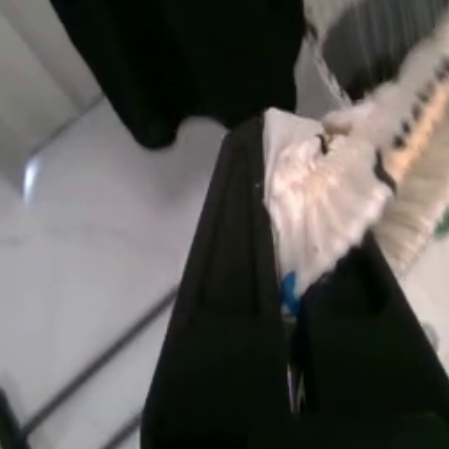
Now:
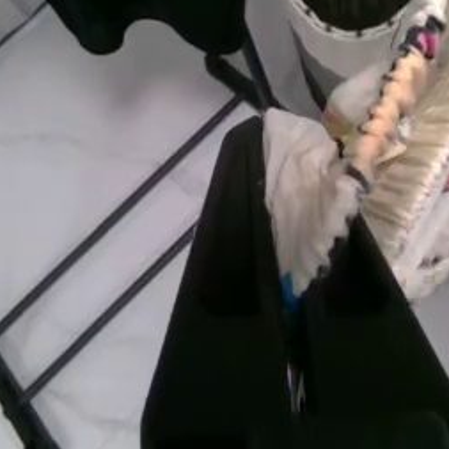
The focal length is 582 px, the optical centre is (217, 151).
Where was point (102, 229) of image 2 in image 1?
[142, 324]
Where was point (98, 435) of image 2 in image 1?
out of view
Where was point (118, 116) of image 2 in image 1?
[163, 210]
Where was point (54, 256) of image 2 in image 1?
[93, 349]
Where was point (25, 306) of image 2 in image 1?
[61, 401]
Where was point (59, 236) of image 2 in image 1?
[99, 329]
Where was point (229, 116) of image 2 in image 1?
hidden
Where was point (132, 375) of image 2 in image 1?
out of view
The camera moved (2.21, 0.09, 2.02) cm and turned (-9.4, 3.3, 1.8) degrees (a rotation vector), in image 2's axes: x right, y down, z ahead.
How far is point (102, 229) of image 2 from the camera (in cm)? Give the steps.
Same point in image 1: (142, 324)
Lens distortion: small
With the camera's turn undone = (142, 324) rotated by (9.4, -3.3, -1.8) degrees = (115, 228)
Parallax in x = 115 − 102 = 13 px
Pixels from centre = 115 − 217 = -102 px
Depth = (focal length × move right − pixels from centre × move ahead) / parallax = (582 × 2.21 − (-102) × 2.02) / 13 = (1286.22 − (-206.04)) / 13 = 1492.26 / 13 = 114.8 cm
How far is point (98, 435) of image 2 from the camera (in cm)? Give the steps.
Same point in image 1: out of view, so can't triangulate
Estimated depth ≈ 96.3 cm
